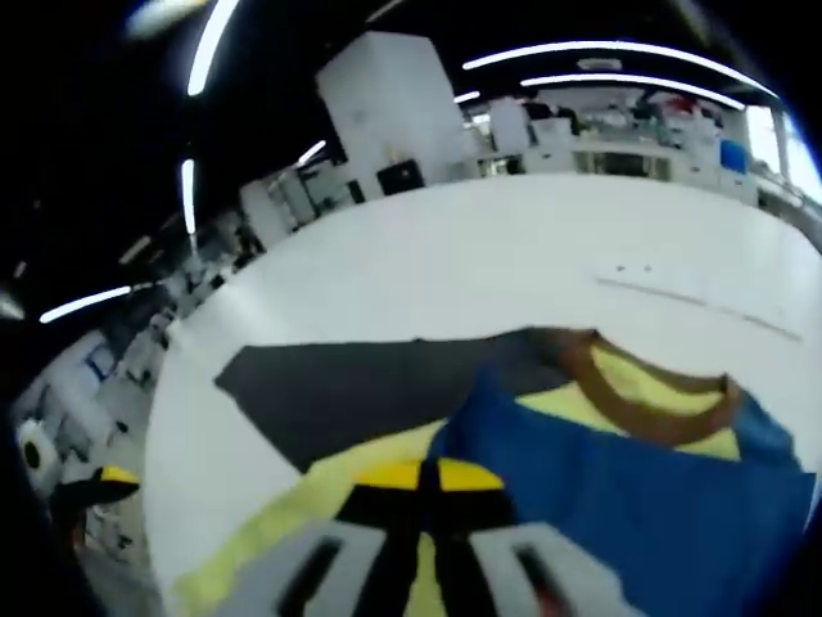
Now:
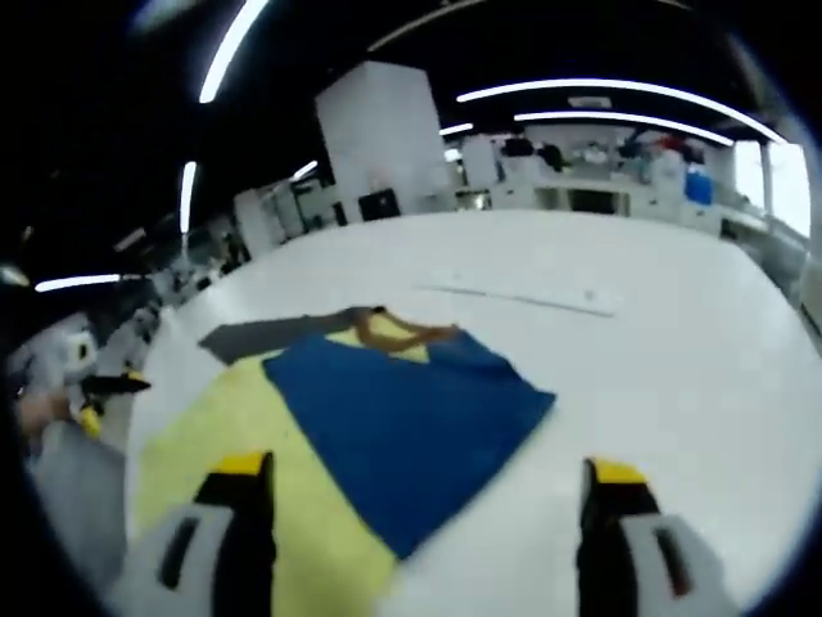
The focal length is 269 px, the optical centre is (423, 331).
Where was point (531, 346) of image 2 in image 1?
[776, 388]
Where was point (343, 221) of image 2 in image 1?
[360, 199]
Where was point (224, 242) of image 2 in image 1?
[234, 236]
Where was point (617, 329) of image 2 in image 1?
out of view
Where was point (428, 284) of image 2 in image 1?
[614, 282]
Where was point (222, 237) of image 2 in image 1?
[232, 231]
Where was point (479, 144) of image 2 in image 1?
[507, 108]
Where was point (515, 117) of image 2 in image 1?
[522, 83]
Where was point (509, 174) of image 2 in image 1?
[542, 137]
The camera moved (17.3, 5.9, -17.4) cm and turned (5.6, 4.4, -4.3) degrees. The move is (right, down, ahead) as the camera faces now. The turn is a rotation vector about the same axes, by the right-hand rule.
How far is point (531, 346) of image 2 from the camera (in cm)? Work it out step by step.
Same point in image 1: (776, 388)
Lens distortion: too large to triangulate
Depth by eye: about 24.3 cm
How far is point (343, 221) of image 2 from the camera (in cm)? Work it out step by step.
Same point in image 1: (360, 199)
Lens distortion: too large to triangulate
Depth by eye: about 323.1 cm
